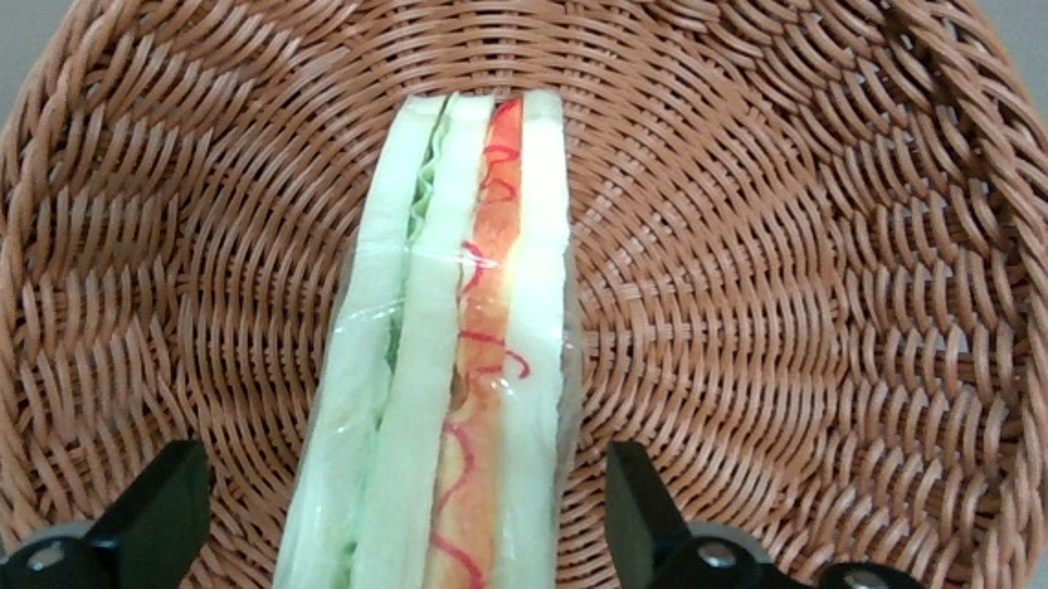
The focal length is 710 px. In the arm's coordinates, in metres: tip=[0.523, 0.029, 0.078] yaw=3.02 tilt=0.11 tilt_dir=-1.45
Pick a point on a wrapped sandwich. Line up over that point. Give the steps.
Wrapped sandwich: pixel (452, 384)
Where the gripper would land: (412, 455)
Gap right in the image: about 0.009 m
Gap up in the image: about 0.021 m
Image right, in the arm's axes = (cos(yaw), sin(yaw)) = (cos(3.02), sin(3.02)) = (-0.993, 0.121)
Image up, in the arm's axes = (-sin(yaw), cos(yaw)) = (-0.121, -0.993)
Move = gap right * image right + gap up * image up = 0.009 * (-0.993, 0.121) + 0.021 * (-0.121, -0.993) = (-0.011, -0.020) m
Target = tip + move = (0.523, 0.029) + (-0.011, -0.020) = (0.512, 0.009) m
Length of the move = sqrt((-0.011)^2 + (-0.020)^2) = 0.023 m
Lined up before the move (within 0.02 m)? 0.023 >= 0.02, so no
